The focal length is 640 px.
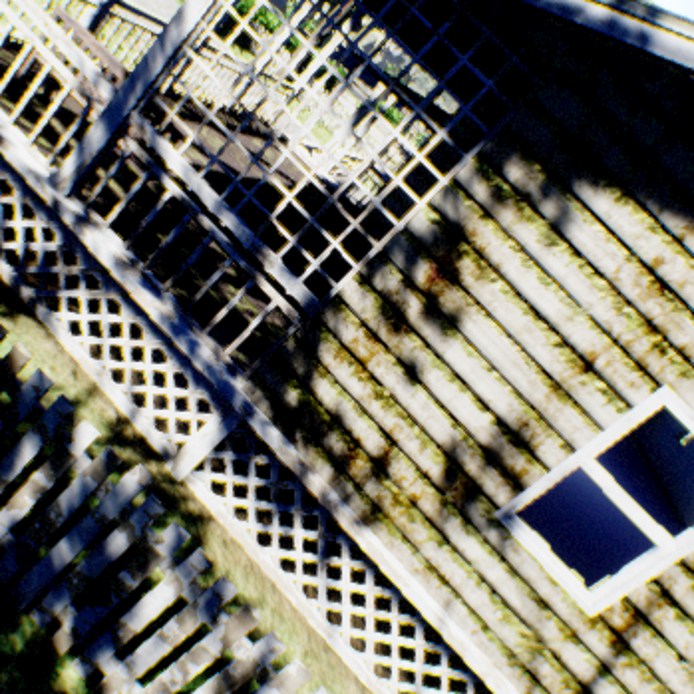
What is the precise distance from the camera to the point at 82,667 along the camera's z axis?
3.90m

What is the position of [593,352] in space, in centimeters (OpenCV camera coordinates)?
(177, 2, 467)

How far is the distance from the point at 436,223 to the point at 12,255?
168 inches

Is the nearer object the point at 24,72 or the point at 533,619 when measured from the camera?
the point at 533,619

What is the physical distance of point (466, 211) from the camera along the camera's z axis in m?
4.65

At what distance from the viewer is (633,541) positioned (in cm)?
1222

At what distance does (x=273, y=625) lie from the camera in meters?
5.48

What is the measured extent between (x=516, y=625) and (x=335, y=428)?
2.09 metres

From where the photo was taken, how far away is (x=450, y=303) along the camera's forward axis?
4.83 m

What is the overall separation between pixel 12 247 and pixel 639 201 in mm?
5301

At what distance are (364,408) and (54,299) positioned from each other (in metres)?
3.35

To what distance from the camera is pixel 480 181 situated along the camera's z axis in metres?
4.58

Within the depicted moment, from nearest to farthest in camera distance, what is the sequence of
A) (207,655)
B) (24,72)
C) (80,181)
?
(207,655), (80,181), (24,72)

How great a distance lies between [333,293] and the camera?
5109mm

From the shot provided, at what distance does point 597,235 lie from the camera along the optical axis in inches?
176

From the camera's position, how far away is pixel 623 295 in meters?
4.53

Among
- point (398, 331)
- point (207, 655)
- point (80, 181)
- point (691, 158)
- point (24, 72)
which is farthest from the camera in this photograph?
point (24, 72)

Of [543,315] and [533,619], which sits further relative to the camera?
[533,619]

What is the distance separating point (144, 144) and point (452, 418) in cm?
393

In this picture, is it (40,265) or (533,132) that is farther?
(40,265)

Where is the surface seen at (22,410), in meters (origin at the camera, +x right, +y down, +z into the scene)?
(-1.85, 0.35, 3.60)

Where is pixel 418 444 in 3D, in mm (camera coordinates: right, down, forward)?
(559, 749, 5148)

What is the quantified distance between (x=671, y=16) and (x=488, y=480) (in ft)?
11.0
